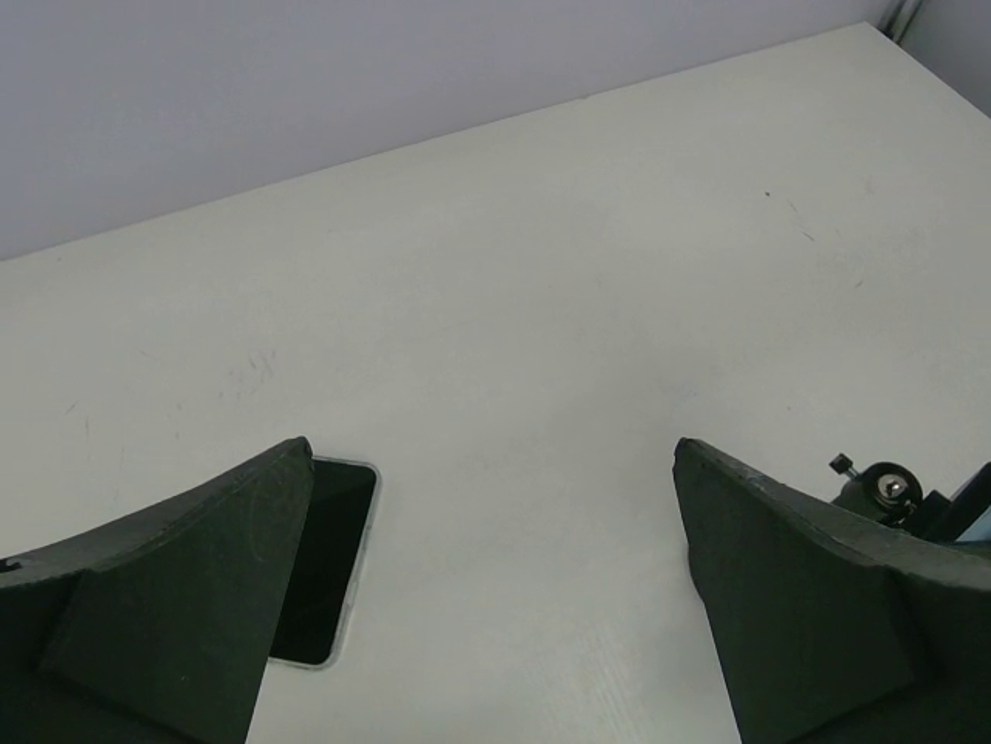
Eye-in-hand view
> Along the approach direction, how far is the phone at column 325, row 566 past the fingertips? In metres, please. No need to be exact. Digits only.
0.09
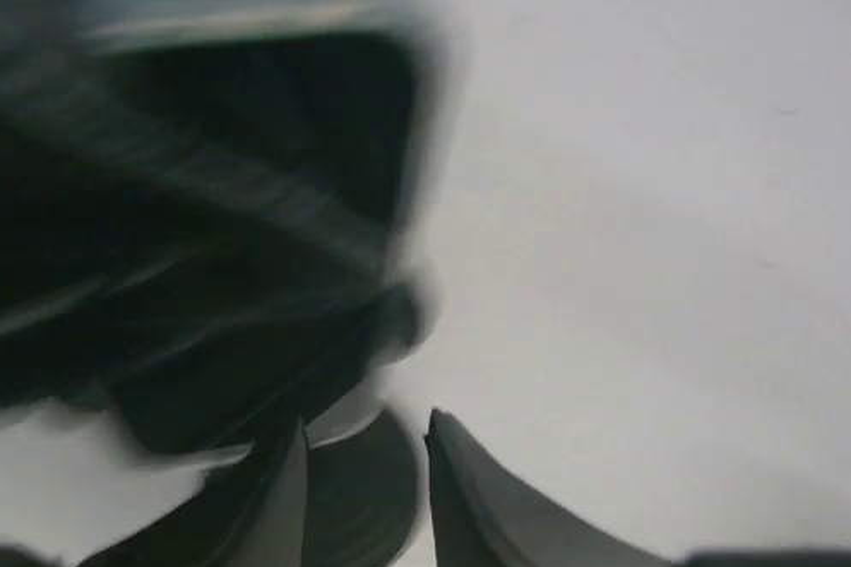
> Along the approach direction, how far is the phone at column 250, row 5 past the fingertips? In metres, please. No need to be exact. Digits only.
0.02
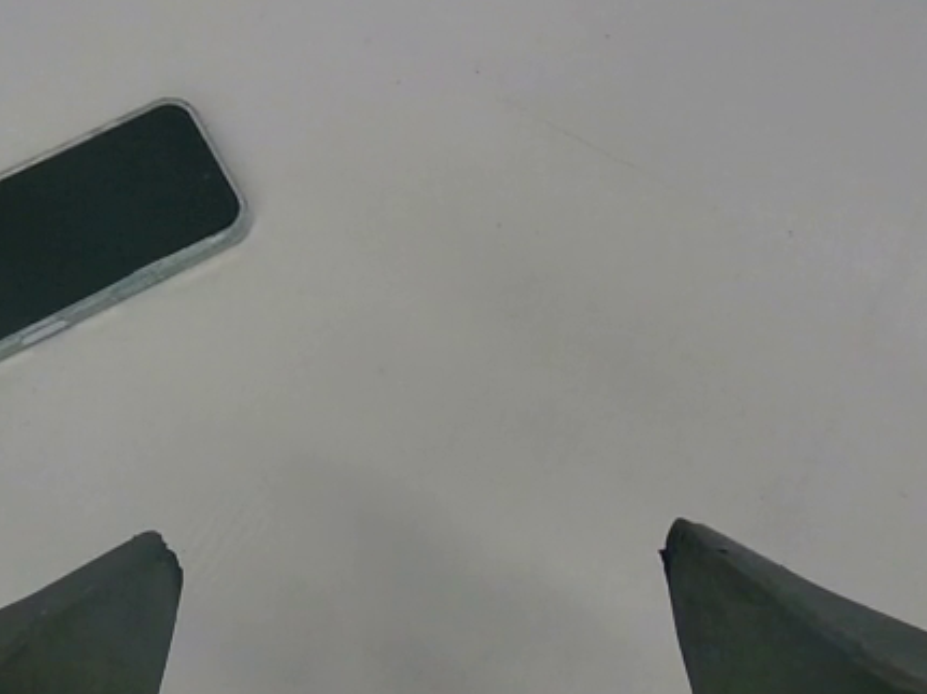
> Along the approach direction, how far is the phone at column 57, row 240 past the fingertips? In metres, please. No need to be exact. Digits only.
0.20
